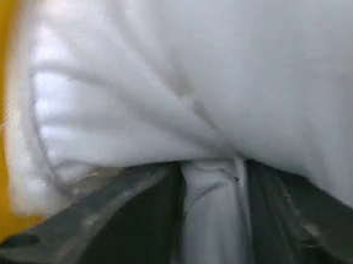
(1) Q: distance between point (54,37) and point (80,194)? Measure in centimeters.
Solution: ~3.7 centimeters
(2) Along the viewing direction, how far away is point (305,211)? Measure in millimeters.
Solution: ~89 millimeters
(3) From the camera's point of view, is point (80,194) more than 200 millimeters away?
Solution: no
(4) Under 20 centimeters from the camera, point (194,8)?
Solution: yes
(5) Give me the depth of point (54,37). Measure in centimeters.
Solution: ~11.1 centimeters
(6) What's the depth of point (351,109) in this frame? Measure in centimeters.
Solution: ~9.7 centimeters
